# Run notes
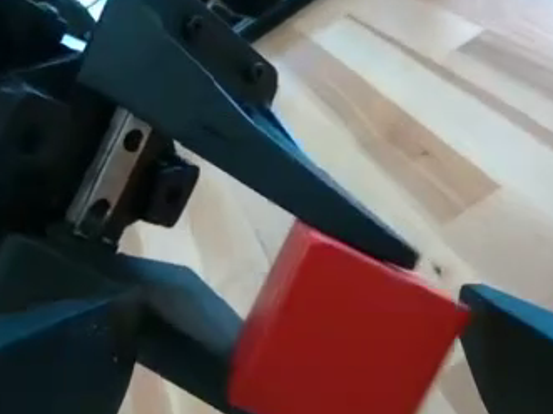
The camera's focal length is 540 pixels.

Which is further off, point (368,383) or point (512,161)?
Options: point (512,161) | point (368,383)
point (512,161)
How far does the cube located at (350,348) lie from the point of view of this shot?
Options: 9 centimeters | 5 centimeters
9 centimeters
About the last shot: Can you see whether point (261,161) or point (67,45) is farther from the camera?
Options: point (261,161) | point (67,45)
point (67,45)
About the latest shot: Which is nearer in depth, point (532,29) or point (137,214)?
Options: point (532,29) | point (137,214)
point (137,214)
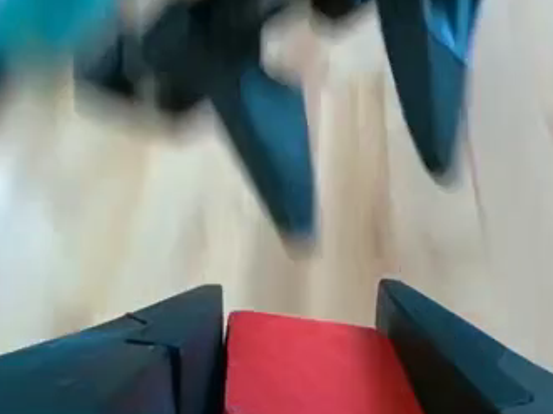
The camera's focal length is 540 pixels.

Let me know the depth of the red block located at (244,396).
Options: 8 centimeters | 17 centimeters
8 centimeters
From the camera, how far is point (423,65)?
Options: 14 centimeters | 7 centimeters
14 centimeters
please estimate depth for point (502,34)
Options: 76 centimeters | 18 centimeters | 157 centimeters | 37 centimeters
37 centimeters
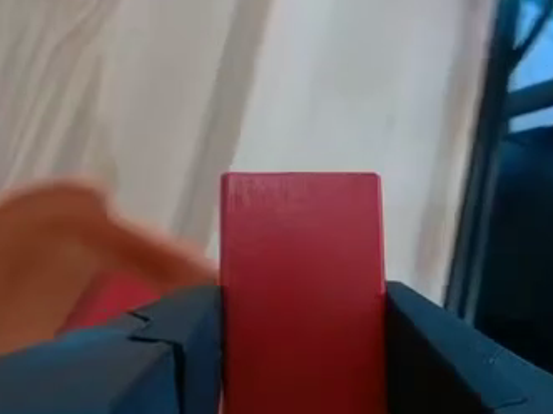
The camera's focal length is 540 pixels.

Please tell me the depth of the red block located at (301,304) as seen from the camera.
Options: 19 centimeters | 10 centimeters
10 centimeters
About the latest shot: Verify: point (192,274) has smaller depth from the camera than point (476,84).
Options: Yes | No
Yes
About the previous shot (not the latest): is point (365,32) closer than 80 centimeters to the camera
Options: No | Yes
Yes
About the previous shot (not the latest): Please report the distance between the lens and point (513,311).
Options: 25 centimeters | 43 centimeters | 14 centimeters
25 centimeters
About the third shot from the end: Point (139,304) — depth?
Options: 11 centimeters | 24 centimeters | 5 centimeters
11 centimeters
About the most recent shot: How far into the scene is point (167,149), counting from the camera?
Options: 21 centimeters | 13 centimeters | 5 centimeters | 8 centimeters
21 centimeters
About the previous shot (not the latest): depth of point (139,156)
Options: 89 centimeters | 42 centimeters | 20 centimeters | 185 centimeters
42 centimeters
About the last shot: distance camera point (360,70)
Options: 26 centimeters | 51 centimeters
26 centimeters
